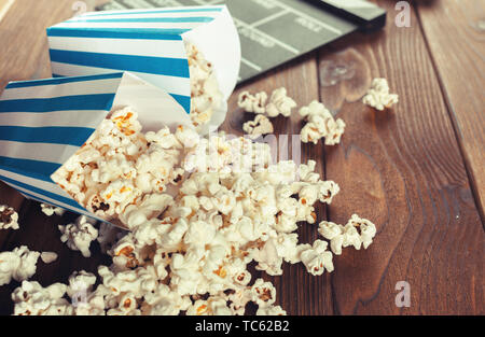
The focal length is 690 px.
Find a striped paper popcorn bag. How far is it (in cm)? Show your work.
Location: (157, 53)
Endpoints: (47, 31), (237, 68)
Span in the image = √((237 − 47)² + (68 − 31)²) = 194 px
True span ≈ 16.0 cm
Distance from the camera = focal length × true span / span in the image = 690 × 16.0 / 194 = 56.9 cm
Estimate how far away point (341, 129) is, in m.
0.60
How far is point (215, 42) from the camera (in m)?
0.58
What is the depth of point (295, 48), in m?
0.69
